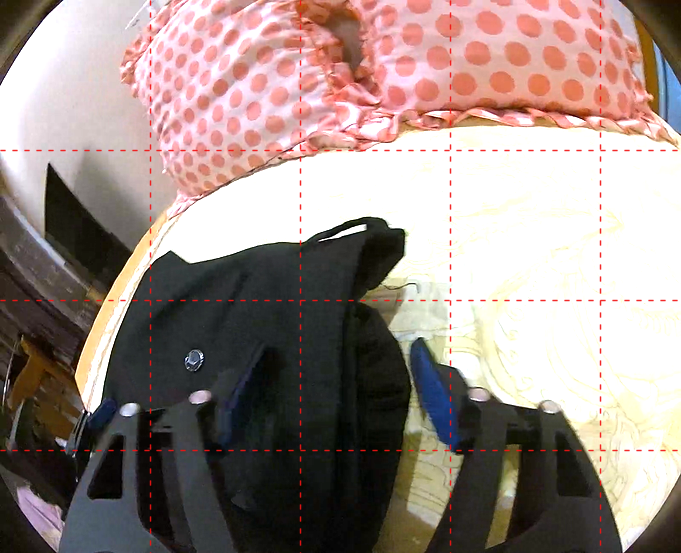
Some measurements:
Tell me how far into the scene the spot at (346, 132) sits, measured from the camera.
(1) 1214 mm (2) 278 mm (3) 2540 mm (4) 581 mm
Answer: 2
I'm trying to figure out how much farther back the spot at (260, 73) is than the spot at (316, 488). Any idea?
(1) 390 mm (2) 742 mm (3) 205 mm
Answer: 3
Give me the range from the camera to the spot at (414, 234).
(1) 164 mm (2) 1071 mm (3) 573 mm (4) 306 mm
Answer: 1
